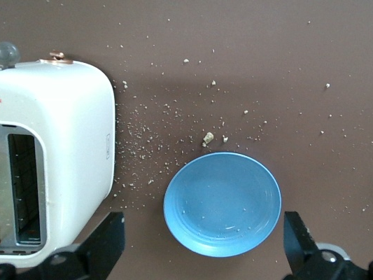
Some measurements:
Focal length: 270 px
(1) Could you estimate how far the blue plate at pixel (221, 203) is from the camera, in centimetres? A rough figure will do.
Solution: 47 cm
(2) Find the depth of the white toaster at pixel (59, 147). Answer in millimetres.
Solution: 271 mm
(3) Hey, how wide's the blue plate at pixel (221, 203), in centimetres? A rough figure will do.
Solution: 20 cm
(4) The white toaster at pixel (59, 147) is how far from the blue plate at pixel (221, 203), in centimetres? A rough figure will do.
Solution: 29 cm
